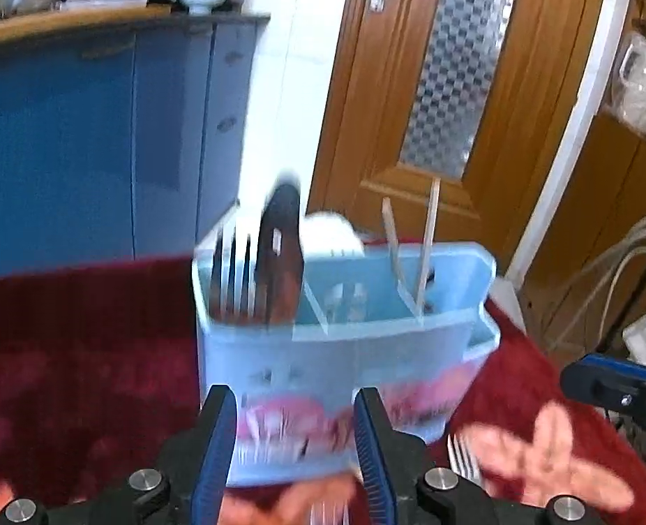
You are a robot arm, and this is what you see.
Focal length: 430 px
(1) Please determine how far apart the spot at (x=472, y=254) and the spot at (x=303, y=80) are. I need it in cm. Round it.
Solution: 137 centimetres
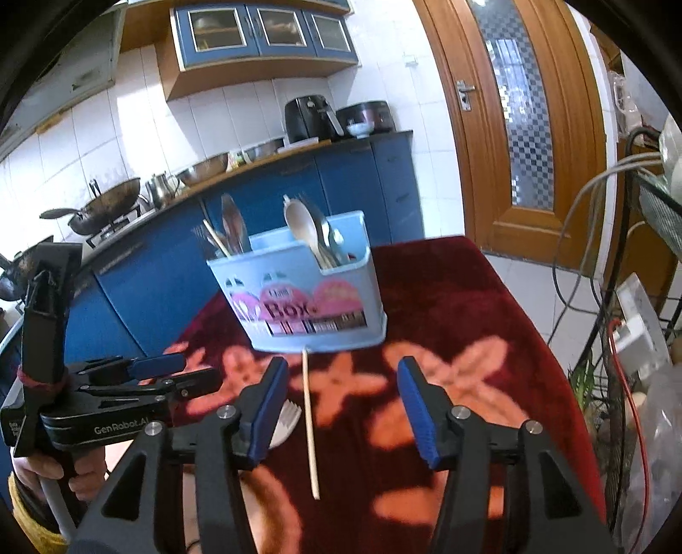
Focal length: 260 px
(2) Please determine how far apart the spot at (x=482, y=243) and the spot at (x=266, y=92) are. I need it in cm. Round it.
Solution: 159 centimetres
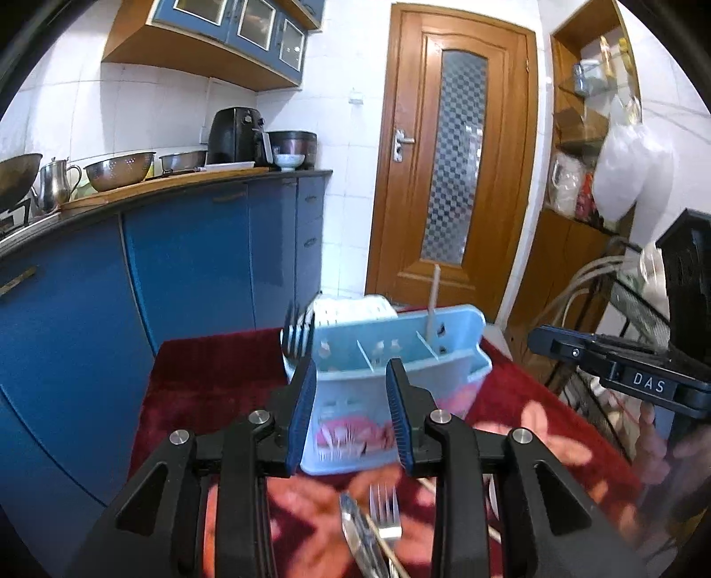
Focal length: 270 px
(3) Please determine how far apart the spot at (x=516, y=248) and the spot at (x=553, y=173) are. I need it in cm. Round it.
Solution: 52 centimetres
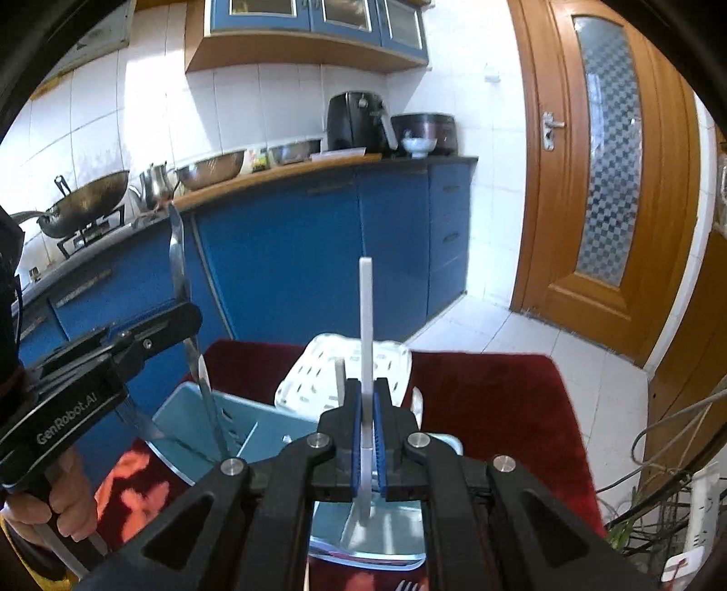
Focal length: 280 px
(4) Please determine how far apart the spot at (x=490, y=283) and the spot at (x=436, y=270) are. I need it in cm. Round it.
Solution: 42 centimetres
